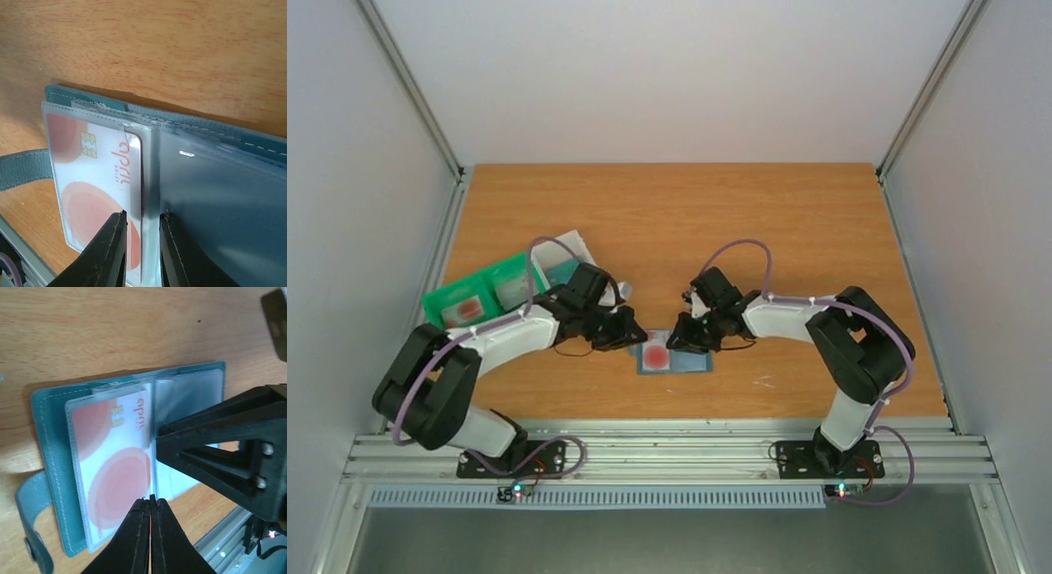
Depth of the sleeved card at pixel (115, 466) from the viewer in millimetres? Number only.
139

Check which of the point at (222, 346) and the point at (185, 335) is farther from the camera.
point at (222, 346)

Compared with the point at (155, 300), is the point at (235, 304) closer to the camera?
no

Tell me how far into the scene the point at (44, 410) sits, measured from the camera. Report lengths in millimetres. Number only.
110

For this image, is the camera closer to the point at (200, 387) or not, when compared with the point at (42, 496)?
no

Let me check the distance from the sleeved card at pixel (115, 466) to the point at (42, 496). Report lengths in millimetres. Number only.
42

